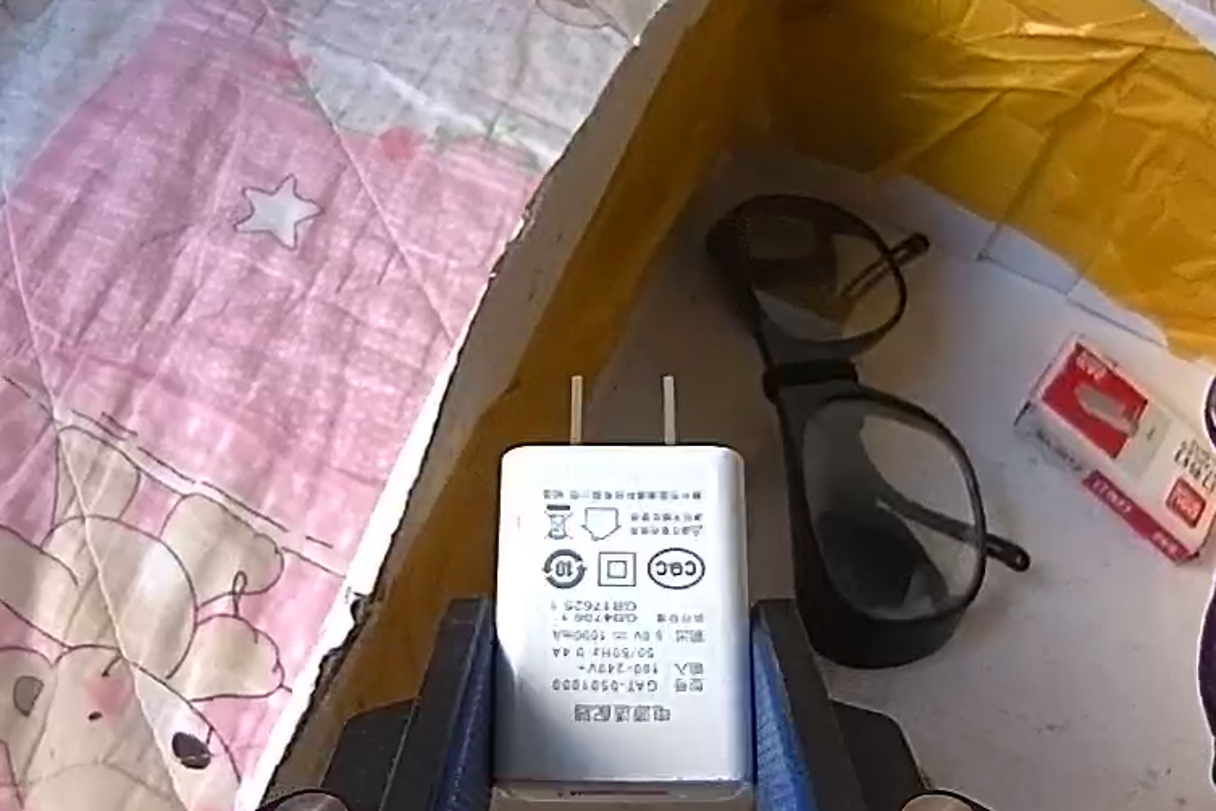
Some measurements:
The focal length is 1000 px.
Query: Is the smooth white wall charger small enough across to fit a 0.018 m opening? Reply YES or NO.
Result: NO
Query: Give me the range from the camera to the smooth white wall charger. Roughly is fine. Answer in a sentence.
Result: The distance between the lens and the smooth white wall charger is 0.11 m.
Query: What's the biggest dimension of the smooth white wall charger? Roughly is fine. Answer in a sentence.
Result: The estimated length of the smooth white wall charger is 0.04 m.
